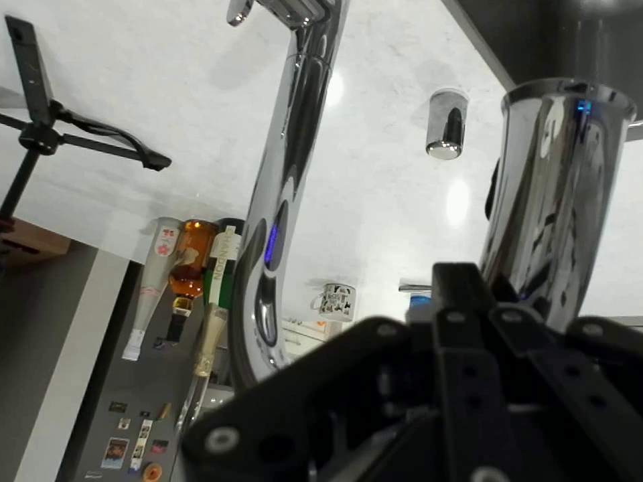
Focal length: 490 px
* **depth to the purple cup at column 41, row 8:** Purple cup not visible
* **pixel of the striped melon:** Not in view
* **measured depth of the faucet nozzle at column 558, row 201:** 6.2 in
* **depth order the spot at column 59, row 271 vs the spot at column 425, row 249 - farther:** The spot at column 59, row 271
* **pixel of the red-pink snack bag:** Not in this picture
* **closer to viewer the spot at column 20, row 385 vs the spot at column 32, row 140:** The spot at column 32, row 140
